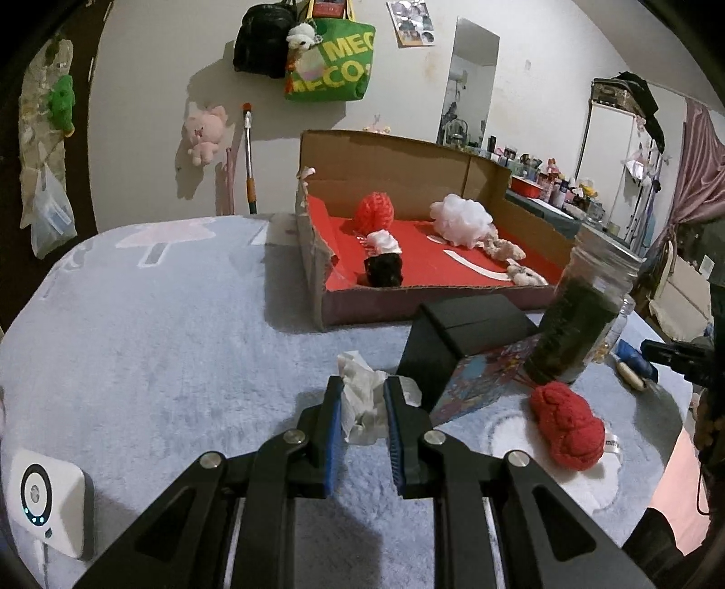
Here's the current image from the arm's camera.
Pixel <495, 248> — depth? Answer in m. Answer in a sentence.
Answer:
It's 0.364 m away.
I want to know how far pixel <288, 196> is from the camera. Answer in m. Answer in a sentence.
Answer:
That's 1.162 m.
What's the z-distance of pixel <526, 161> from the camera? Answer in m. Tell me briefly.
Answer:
Estimated at 1.221 m.
